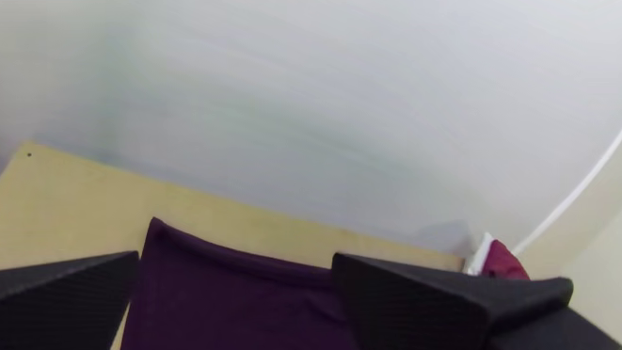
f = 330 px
Question: Estimate how far from the lens pixel (446, 107) is.
Answer: 564mm

Question: please estimate depth for pixel (157, 12)
Answer: 359mm

Question: How far from pixel (157, 12) is pixel (446, 107)?
Answer: 506mm

Question: What's the z-distance of pixel (175, 328) from the camera?
Answer: 324mm

Question: Let me know whether pixel (105, 292) is farther from the camera than 200mm. Write 1 for yes and 0 for no.
Answer: 0

